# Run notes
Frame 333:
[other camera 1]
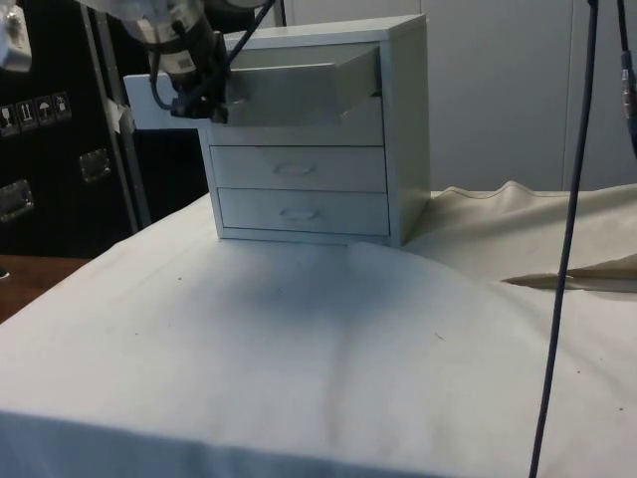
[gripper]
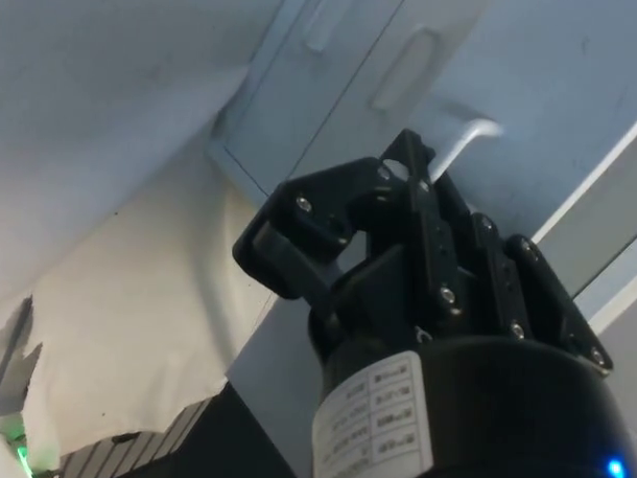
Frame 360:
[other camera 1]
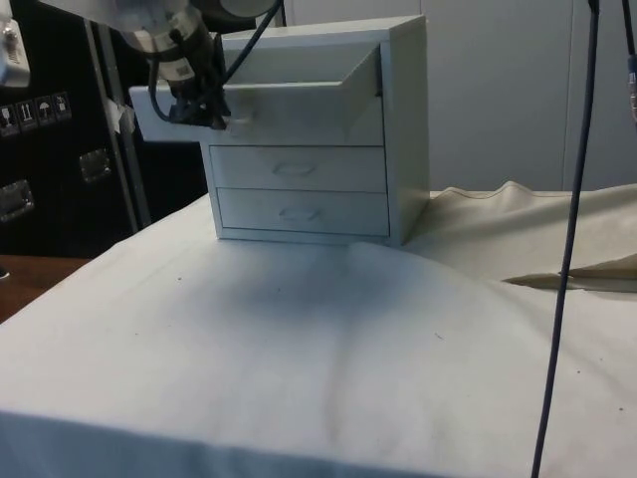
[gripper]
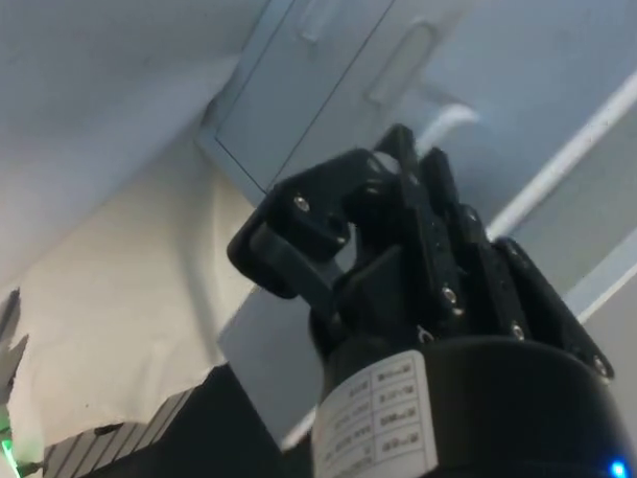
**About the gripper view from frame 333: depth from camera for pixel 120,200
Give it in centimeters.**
53.9 cm

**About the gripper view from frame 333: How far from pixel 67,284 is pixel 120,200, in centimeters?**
12.4 cm

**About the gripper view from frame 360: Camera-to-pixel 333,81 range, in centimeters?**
50.2 cm

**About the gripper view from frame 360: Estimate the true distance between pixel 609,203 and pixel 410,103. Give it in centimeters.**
14.9 cm

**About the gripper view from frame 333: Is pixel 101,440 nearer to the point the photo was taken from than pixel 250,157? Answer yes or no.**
No

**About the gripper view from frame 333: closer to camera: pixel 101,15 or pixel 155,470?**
Pixel 101,15

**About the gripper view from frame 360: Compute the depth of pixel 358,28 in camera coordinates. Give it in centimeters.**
48.6 cm

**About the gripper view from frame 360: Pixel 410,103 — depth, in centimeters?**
45.3 cm

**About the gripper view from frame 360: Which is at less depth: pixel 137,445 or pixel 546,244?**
Pixel 546,244

